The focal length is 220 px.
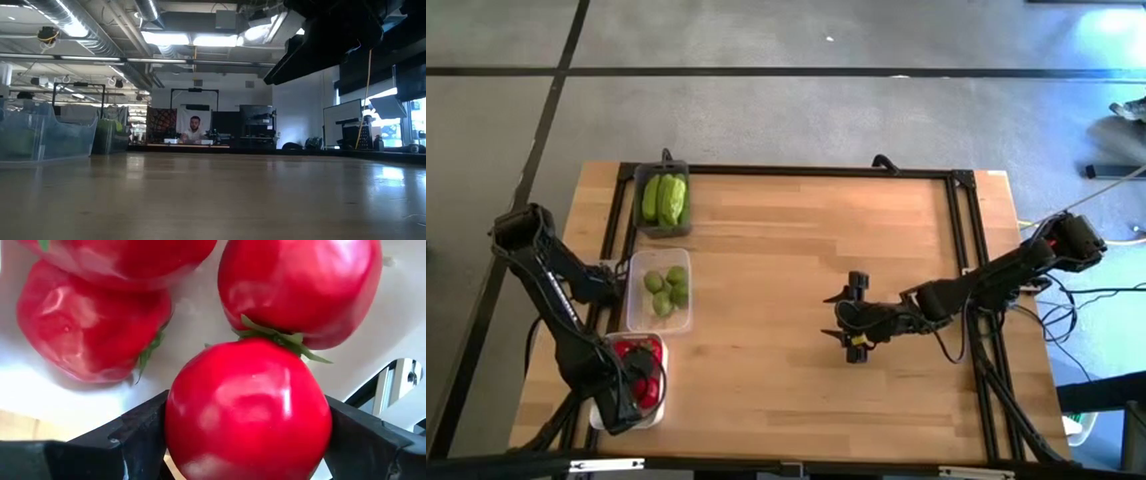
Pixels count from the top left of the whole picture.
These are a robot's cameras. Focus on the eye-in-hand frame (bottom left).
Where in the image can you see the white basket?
(193, 313)

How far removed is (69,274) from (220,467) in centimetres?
9.3

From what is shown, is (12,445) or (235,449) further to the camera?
(235,449)

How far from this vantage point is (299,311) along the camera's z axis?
0.08 m

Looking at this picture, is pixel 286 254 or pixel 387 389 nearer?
pixel 286 254

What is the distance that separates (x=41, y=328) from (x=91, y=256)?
0.04m

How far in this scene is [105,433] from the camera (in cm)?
6.4

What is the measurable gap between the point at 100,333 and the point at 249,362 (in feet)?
0.22

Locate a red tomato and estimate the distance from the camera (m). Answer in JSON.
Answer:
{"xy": [248, 412], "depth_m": 0.068}

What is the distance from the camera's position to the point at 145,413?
3.10 inches

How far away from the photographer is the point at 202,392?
0.238ft

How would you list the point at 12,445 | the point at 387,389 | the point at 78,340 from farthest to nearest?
1. the point at 387,389
2. the point at 78,340
3. the point at 12,445

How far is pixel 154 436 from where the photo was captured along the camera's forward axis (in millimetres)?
83

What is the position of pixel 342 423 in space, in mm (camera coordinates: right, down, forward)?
(44, 21, 73)

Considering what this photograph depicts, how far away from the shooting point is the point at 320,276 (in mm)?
71

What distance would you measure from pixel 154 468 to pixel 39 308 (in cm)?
8.1

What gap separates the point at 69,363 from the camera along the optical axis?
100 mm

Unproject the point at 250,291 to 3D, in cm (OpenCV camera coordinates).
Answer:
(1.3, -2.7, 8.2)

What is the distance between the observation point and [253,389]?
70mm
